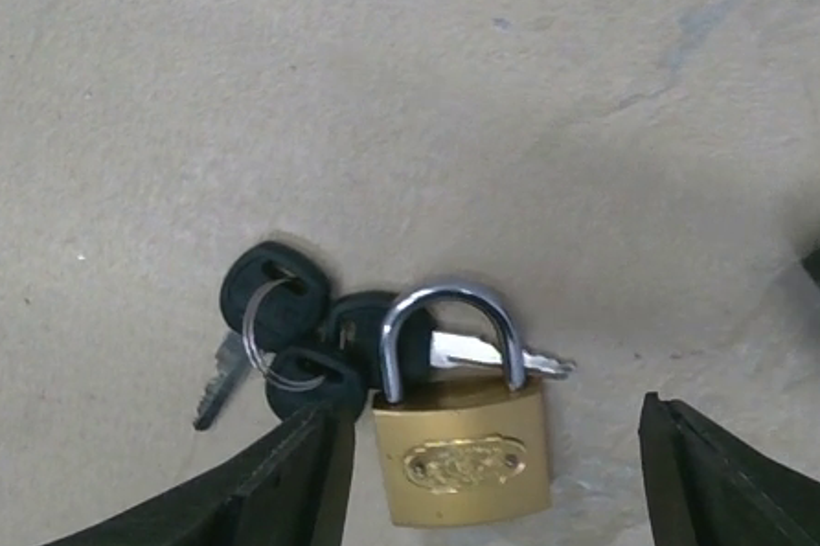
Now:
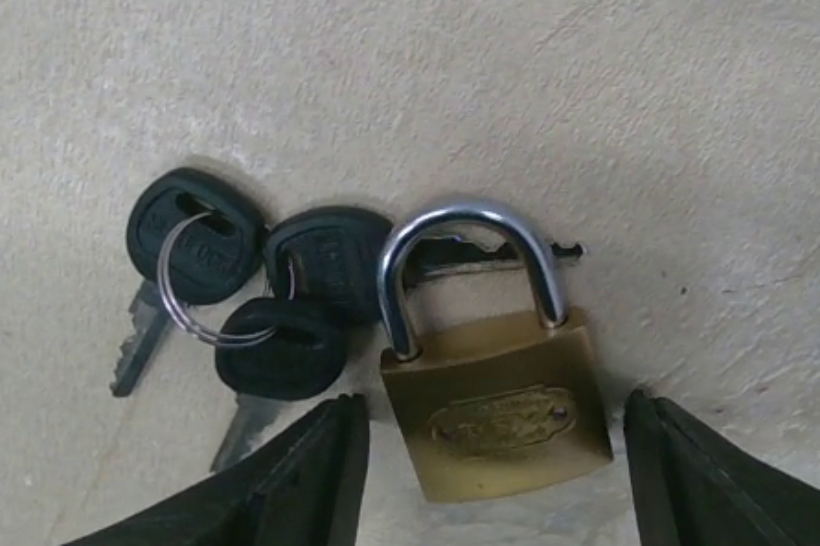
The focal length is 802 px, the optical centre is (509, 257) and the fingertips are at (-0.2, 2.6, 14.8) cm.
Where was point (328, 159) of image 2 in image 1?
[351, 254]
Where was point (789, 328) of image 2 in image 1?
[727, 386]
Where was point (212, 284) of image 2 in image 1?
[285, 334]
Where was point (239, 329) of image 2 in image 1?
[296, 377]
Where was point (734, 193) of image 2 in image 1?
[673, 277]
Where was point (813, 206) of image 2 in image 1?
[737, 287]
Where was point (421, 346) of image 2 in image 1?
[406, 395]
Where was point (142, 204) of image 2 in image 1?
[234, 270]
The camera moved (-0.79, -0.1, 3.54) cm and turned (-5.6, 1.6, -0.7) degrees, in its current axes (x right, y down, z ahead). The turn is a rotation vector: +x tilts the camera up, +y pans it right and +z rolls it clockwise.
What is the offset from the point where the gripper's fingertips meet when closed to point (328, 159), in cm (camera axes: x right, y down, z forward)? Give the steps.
Same point in image 1: (351, 254)
Lens distortion: small, but the shift is too small to rely on once the turn is undone
Estimated depth ≈ 13.5 cm
Right of the camera = (x − centre x) × depth ÷ focal length = (328 − 509) × 13.5 ÷ 802 = -3.0 cm
Down from the camera = (y − centre y) × depth ÷ focal length = (159 − 257) × 13.5 ÷ 802 = -1.6 cm
From the fingertips = (right, down, depth) − fingertips = (-3.0, -1.6, 13.5) − (-0.2, 2.6, 14.8) = (-2.8, -4.2, -1.3) cm
If I closed now, would that point be between the fingertips? no
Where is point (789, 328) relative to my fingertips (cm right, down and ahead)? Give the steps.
Same point in image 1: (727, 386)
Lens distortion: small
With the camera's turn undone = (727, 386) rotated by (5.6, -1.6, 0.7) degrees = (700, 308)
Parallax in x = 700 − 789 = -89 px
Pixels from centre = 700 − 509 = 191 px
Depth = (focal length × move right − pixels from centre × move ahead) ÷ parallax = (802 × (-0.79) − 191 × 3.54) ÷ (-89) = (-633.58 − 676.14) ÷ (-89) = -1309.72 ÷ (-89) = 14.7 cm
Right of the camera = (x − centre x) × depth ÷ focal length = (789 − 509) × 14.7 ÷ 802 = 5.1 cm
Down from the camera = (y − centre y) × depth ÷ focal length = (328 − 257) × 14.7 ÷ 802 = 1.3 cm
From the fingertips = (right, down, depth) − fingertips = (5.1, 1.3, 14.7) − (-0.2, 2.6, 14.8) = (5.3, -1.3, -0.1) cm
If I closed now, would that point be between the fingertips? no
